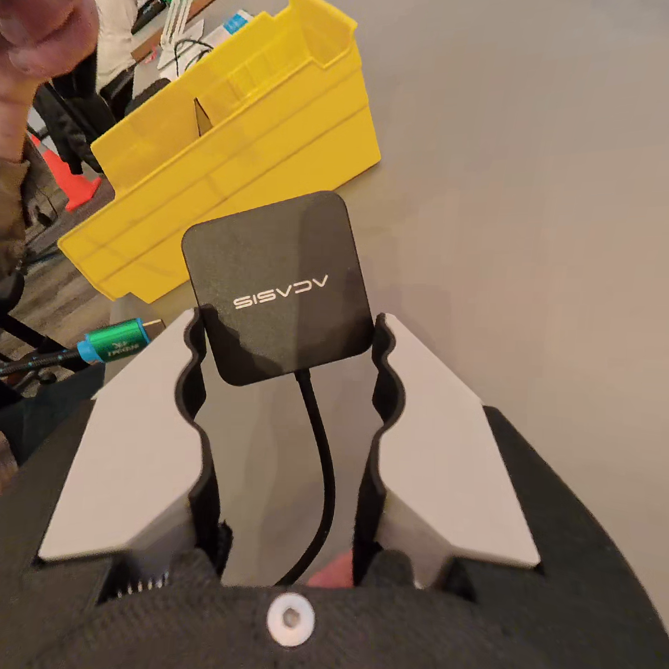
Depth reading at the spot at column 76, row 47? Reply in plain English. Relative to the camera, the spot at column 76, row 47 sits at a depth of 19.5 cm.
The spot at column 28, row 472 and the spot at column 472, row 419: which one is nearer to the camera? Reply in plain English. Between the spot at column 28, row 472 and the spot at column 472, row 419, the lens is nearest to the spot at column 28, row 472.
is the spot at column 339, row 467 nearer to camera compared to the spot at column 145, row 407 No
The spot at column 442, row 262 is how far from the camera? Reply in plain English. Along the camera's viewing axis, the spot at column 442, row 262 is 26.6 cm out.
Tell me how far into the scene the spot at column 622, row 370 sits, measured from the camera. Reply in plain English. Measured from the camera, the spot at column 622, row 370 is 18.9 cm away.
